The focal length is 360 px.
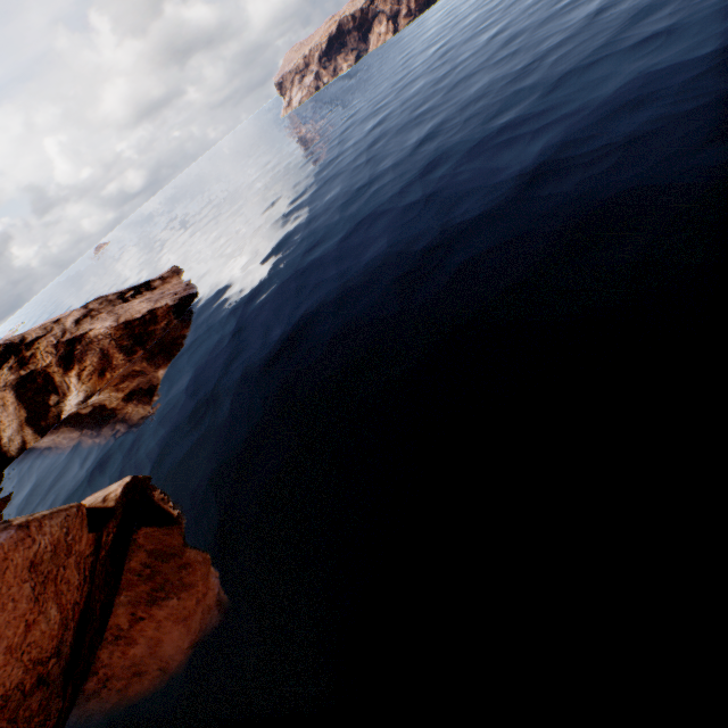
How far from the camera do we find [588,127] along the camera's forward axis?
23281 millimetres

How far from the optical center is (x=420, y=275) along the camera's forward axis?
74.3 ft

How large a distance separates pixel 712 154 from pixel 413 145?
94.5 ft

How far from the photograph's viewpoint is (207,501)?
19.6 metres

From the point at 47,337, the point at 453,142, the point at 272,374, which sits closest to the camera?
the point at 272,374

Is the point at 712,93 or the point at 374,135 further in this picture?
the point at 374,135

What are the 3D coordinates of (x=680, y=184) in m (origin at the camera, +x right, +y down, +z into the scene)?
(14.17, -8.01, 16.28)

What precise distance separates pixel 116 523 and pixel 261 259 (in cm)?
3064

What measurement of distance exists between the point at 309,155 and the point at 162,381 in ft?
173

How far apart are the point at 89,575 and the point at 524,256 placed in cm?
2618

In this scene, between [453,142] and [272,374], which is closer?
[272,374]

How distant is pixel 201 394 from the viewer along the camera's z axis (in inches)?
1105

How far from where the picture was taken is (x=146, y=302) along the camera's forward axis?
45.9m

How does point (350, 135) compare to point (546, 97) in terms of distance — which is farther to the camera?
point (350, 135)

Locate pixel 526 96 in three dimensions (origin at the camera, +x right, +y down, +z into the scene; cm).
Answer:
(1419, -2345, 3186)

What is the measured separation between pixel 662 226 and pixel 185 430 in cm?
2925

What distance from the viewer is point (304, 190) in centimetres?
5228

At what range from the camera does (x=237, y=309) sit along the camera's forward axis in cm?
3572

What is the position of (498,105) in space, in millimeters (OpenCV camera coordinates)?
(12533, -24061, 33844)

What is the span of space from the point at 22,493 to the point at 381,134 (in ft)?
189

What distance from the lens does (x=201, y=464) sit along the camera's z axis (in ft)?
72.4

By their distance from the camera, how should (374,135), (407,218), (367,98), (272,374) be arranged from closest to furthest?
(272,374) → (407,218) → (374,135) → (367,98)

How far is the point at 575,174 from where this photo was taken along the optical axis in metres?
20.9
